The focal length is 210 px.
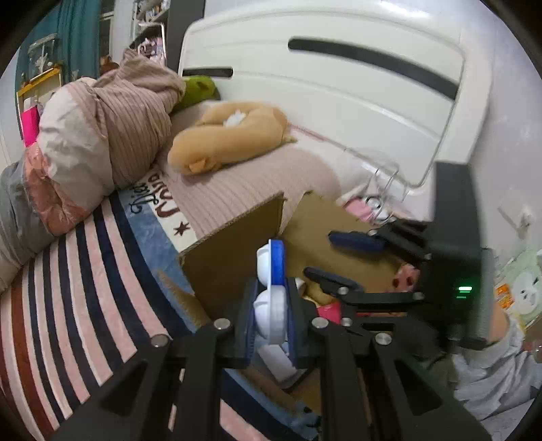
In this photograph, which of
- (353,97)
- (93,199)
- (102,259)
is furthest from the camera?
(353,97)

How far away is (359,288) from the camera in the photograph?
0.154 meters

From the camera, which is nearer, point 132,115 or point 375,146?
point 132,115

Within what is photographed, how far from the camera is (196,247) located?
0.168 meters

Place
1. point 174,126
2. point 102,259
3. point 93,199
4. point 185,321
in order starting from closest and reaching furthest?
1. point 185,321
2. point 102,259
3. point 93,199
4. point 174,126

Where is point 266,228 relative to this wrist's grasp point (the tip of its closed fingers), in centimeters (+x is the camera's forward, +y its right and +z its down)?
(10.5, -0.4, -3.6)

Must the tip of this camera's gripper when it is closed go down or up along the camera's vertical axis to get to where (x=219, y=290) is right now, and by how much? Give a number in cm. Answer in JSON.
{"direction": "down", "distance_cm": 3.8}

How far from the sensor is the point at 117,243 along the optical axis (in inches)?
14.50

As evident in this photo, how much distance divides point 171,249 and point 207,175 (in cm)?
17.7

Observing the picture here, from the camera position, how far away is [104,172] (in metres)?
0.373

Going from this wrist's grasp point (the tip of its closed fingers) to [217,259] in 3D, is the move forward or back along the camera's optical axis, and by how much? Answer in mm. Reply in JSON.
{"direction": "forward", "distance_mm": 71}

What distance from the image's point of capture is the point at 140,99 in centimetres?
36.6

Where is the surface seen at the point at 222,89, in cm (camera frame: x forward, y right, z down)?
(76.9, -21.6, -63.7)

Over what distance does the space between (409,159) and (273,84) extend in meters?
0.506

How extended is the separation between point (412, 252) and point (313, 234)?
0.119 m

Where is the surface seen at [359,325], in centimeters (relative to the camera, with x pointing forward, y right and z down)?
(12.5, 6.3, 6.7)

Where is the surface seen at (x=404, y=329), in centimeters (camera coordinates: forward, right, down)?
(10.8, 9.1, 6.8)

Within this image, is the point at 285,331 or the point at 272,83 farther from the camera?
the point at 272,83

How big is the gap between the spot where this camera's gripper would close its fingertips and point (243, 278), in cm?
14.1

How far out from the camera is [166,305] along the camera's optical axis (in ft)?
0.968

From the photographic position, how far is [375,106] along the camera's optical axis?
0.424m

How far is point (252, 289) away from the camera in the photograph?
112mm

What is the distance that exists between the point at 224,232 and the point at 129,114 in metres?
0.440

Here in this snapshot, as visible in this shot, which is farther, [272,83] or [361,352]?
[272,83]

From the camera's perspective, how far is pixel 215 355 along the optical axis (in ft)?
0.204

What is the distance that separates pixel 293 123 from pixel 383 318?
2.147 ft

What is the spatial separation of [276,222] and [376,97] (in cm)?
46.2
